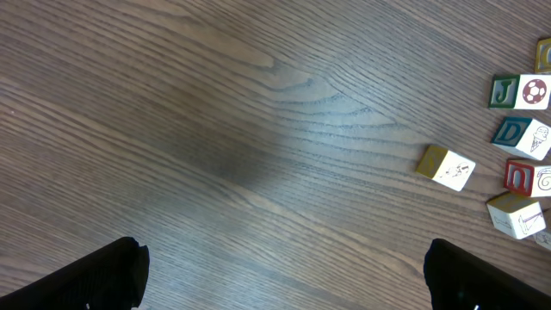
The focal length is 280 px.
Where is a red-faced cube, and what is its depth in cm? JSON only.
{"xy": [527, 175], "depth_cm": 26.5}
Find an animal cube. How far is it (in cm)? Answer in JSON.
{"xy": [444, 166], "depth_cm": 25.0}
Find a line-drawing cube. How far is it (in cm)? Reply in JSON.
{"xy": [521, 139], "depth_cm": 25.0}
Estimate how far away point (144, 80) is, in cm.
25.1
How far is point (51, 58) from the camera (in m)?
0.243
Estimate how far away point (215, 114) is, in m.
0.261
